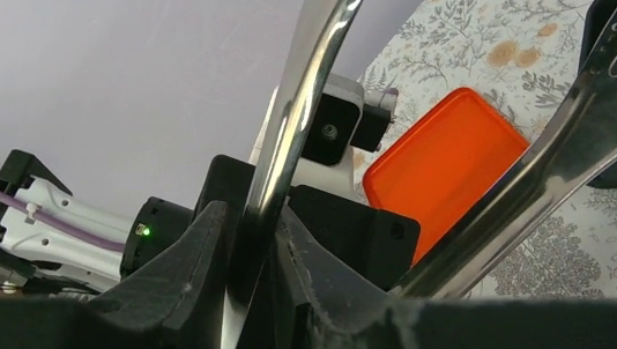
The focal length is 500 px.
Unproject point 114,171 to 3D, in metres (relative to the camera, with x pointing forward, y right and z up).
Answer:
(0.873, -0.351, 0.005)

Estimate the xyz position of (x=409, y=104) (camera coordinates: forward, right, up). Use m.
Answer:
(0.733, 0.142, 0.101)

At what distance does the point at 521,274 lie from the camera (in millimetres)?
486

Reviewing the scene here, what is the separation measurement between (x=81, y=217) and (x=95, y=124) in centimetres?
47.5

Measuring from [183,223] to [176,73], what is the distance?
1.871 ft

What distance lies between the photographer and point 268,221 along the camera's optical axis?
12.8 centimetres

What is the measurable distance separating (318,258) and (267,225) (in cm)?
3.3

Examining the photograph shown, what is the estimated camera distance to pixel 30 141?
2.633ft

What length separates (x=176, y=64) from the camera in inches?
32.13

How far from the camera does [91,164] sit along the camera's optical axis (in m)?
0.85

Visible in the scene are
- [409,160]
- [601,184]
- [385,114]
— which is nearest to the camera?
[385,114]

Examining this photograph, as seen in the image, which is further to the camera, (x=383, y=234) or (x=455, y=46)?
(x=455, y=46)

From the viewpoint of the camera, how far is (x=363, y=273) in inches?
8.91

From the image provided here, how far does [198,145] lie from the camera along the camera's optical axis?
0.90 meters

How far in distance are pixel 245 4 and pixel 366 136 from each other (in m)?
0.61

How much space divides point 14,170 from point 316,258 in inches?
15.39

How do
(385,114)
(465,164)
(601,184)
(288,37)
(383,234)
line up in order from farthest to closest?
(288,37), (465,164), (601,184), (385,114), (383,234)

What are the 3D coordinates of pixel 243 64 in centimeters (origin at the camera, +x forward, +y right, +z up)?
(85.1, -11.4, 19.1)

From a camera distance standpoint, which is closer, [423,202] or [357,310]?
[357,310]

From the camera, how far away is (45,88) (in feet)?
2.53

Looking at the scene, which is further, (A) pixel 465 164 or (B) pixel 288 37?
(B) pixel 288 37

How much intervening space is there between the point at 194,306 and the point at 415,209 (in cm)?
56.5

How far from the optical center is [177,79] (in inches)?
32.60
